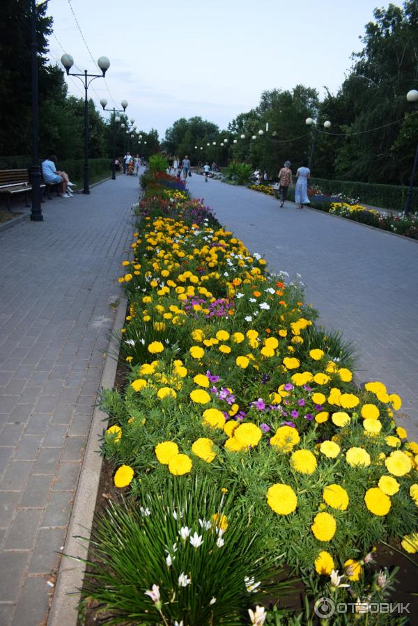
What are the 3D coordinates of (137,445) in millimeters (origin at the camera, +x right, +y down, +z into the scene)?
(-371, 691, 2369)

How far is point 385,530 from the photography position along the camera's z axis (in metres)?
2.01

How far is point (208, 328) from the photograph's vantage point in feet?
12.0

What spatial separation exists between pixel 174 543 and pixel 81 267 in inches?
251

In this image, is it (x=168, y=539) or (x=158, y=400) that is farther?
(x=158, y=400)

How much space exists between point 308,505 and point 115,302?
431 centimetres

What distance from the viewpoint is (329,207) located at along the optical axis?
65.5ft

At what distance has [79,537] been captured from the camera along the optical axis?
2053 millimetres

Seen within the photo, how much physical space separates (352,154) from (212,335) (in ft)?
121

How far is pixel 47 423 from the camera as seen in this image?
319 cm

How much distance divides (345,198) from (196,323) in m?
22.1

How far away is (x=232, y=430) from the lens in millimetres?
2301

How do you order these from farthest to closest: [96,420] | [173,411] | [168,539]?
[96,420]
[173,411]
[168,539]

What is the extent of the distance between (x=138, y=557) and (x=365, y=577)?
3.17 ft

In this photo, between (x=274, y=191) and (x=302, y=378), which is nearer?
(x=302, y=378)

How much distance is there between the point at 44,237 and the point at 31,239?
370 millimetres

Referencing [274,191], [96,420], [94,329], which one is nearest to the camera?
[96,420]

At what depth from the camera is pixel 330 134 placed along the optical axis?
4141 centimetres

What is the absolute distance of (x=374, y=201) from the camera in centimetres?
2589

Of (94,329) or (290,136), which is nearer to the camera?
(94,329)

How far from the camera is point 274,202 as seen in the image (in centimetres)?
2294

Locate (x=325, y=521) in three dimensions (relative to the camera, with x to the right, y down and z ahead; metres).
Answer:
(0.45, 0.81, 1.76)

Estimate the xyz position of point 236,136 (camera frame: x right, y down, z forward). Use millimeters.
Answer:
(4485, -28729, 74375)
